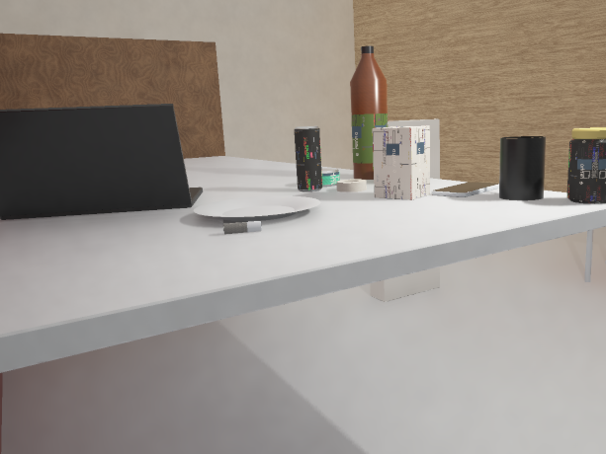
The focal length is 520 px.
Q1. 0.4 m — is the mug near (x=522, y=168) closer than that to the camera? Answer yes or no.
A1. No

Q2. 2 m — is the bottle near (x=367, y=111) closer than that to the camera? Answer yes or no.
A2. Yes

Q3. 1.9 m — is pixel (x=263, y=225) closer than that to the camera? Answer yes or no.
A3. Yes

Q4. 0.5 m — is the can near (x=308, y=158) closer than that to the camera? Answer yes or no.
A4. No

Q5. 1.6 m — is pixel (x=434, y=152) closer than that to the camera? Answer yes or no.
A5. No

